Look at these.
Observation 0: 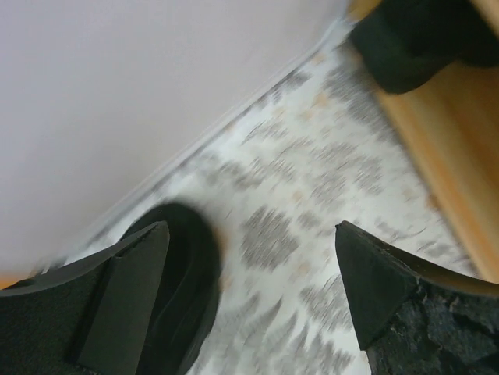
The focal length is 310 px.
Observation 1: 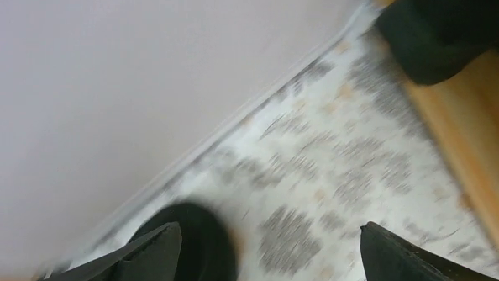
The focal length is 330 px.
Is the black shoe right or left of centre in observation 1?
Right
